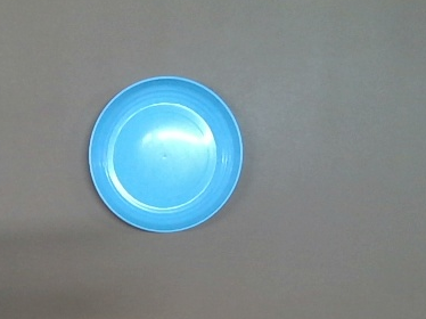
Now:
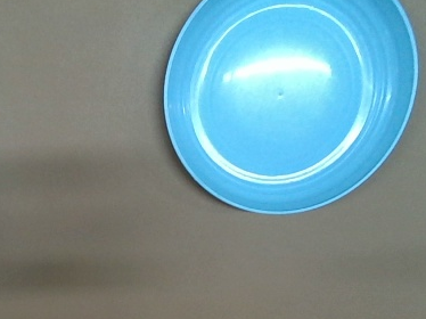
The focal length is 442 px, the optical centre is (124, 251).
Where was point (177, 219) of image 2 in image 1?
[103, 238]
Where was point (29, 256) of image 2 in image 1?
[2, 266]
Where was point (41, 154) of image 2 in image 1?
[11, 195]
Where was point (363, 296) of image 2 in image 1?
[233, 290]
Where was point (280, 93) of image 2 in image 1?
[164, 156]
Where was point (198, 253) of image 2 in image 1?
[119, 261]
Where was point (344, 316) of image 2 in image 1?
[222, 304]
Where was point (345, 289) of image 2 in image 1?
[220, 285]
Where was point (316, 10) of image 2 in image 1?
[181, 107]
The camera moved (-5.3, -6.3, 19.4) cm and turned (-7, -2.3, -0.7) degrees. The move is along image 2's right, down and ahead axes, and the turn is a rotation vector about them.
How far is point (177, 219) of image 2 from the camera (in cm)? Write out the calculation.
Match in image 1: (103, 238)
Lens distortion: small
Corrected for the turn = (103, 238) rotated by (7, 2.3, 0.7) degrees = (121, 183)
Shift in x = 121 - 177 = -56 px
Pixels from centre = 121 - 124 = -3 px
Depth = (focal length * move right - pixels from centre * move ahead) / shift = (442 * (-5.3) - (-3) * 19.4) / (-56) = (-2342.6 - (-58.2)) / (-56) = -2284.4 / (-56) = 40.8 cm
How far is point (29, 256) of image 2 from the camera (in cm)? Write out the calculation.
Match in image 1: (2, 266)
Lens distortion: small
Corrected for the turn = (2, 266) rotated by (7, 2.3, 0.7) degrees = (21, 211)
Shift in y = 211 - 256 = -45 px
Pixels from centre = 211 - 251 = -40 px
Depth = (focal length * move down - pixels from centre * move ahead) / shift = (442 * (-6.3) - (-40) * 19.4) / (-45) = (-2784.6 - (-776)) / (-45) = -2008.6 / (-45) = 44.6 cm
